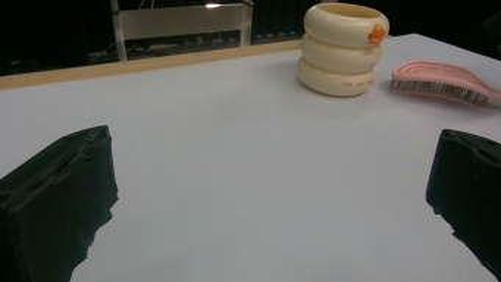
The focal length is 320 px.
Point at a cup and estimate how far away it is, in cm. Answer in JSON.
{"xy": [345, 27], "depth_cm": 36.3}
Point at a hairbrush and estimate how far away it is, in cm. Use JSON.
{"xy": [434, 80], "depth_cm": 40.3}
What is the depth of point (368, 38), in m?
0.365
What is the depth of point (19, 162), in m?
0.269
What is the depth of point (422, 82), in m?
0.417
